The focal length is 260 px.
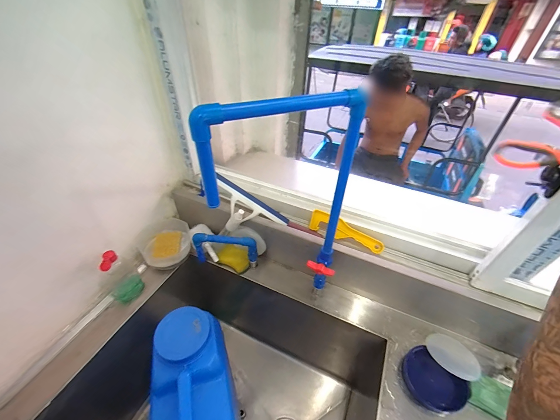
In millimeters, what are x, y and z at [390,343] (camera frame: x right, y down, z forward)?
(266, 321, 612)

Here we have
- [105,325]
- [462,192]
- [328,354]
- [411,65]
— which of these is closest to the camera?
[105,325]

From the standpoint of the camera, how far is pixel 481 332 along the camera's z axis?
616 millimetres

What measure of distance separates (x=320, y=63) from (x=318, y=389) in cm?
198.8

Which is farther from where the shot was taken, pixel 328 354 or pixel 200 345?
pixel 328 354

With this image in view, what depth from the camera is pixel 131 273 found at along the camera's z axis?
2.312ft

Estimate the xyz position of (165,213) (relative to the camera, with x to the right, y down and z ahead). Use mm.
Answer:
(-377, 13, 841)

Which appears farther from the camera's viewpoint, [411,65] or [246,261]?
[411,65]

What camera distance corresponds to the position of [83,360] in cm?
55.5

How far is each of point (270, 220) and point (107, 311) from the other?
475 millimetres

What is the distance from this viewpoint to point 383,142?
183.2cm

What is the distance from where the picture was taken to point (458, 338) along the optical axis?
0.612 metres

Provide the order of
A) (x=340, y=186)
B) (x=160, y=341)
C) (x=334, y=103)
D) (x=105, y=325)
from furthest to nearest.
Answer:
(x=105, y=325), (x=160, y=341), (x=340, y=186), (x=334, y=103)

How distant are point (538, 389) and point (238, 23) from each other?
0.996 meters

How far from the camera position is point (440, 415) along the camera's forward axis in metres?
0.523

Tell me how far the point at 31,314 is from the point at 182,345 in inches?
11.76

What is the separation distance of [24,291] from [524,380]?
0.758m

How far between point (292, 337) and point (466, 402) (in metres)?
0.731

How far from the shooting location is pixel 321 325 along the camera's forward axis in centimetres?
114.8

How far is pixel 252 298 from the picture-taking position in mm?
1106

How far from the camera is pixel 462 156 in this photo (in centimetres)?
213.4

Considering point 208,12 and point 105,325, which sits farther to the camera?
point 208,12

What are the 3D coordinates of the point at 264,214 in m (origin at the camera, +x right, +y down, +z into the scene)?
(-0.043, 0.014, 0.720)
